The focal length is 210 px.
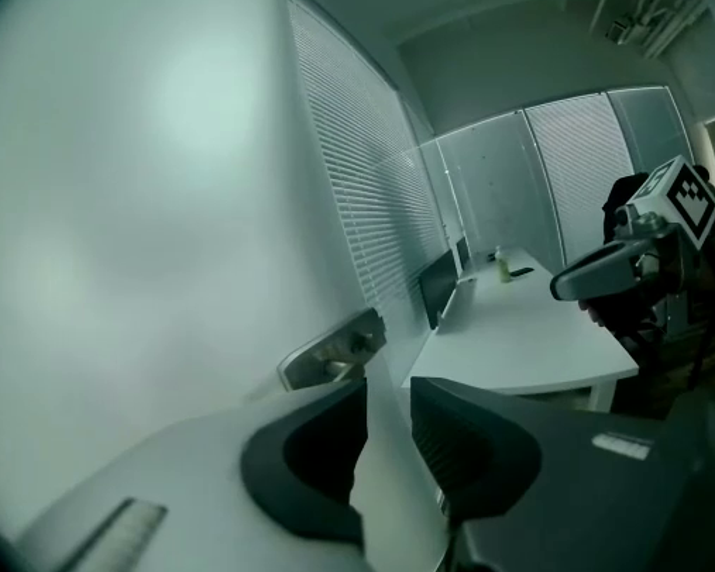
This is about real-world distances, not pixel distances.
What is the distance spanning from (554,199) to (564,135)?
789mm

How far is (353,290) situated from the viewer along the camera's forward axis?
1.679ft

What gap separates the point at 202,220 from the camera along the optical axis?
26.3cm

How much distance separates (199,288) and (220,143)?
238 mm

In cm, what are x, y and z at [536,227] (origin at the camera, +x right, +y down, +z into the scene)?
(205.2, -66.9, 186.9)

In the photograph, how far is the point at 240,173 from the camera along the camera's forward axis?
1.028 feet

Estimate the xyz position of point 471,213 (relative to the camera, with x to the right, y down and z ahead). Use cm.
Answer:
(138.6, -89.4, 226.1)

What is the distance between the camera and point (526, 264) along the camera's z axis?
1.197 m

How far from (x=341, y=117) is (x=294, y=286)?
0.610 m

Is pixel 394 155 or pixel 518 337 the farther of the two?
pixel 394 155

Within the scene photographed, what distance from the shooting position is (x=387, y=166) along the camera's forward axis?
2.705 feet

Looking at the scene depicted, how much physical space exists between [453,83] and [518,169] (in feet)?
4.469

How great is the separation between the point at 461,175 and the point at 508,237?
95.8 cm

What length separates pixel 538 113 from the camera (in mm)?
1441

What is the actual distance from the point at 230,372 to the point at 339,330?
0.537 feet

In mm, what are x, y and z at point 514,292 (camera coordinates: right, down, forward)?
(762, 39, 867)

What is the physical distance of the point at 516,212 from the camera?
1.953 metres

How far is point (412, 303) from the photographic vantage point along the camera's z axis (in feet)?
2.532

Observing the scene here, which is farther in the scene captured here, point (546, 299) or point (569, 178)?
point (569, 178)

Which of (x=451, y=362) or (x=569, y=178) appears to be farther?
(x=569, y=178)

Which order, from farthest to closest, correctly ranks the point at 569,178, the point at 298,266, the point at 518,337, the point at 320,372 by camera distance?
the point at 569,178
the point at 518,337
the point at 298,266
the point at 320,372

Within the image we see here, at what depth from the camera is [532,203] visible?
5.969 feet

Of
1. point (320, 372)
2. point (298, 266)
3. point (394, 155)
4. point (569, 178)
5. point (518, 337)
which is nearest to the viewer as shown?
point (320, 372)
